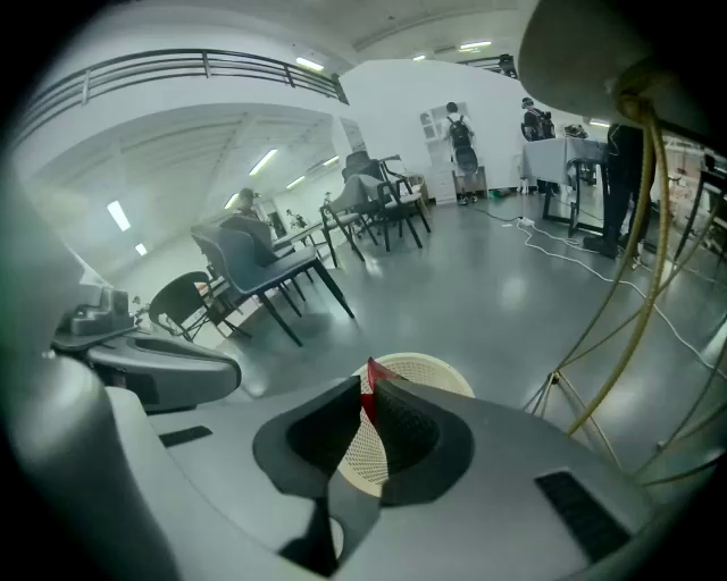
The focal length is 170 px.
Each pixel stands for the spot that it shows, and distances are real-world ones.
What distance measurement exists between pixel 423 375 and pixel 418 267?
102.0 centimetres

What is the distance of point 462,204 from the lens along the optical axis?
8.397 ft

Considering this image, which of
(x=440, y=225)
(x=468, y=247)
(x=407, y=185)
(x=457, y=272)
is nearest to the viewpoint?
(x=457, y=272)

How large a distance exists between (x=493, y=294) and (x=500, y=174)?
362.3cm

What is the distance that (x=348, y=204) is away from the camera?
1481mm

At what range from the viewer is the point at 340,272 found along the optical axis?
5.562 ft

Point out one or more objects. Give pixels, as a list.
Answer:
- trash can (366, 463)

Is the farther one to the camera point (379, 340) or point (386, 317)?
point (386, 317)

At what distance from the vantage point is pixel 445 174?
8.891ft

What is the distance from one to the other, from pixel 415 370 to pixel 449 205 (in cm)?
327.6

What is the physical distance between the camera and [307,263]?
75.6 cm

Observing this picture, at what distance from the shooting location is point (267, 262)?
1106mm

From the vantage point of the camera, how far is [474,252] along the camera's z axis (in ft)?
3.898

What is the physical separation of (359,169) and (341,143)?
1.681 meters

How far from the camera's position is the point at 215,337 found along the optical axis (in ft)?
4.655

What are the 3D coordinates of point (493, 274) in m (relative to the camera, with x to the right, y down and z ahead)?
(0.783, -0.112, 0.909)

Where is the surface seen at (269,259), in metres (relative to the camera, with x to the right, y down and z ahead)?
(-0.684, -0.233, 1.108)

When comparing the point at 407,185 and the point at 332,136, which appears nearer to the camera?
the point at 407,185
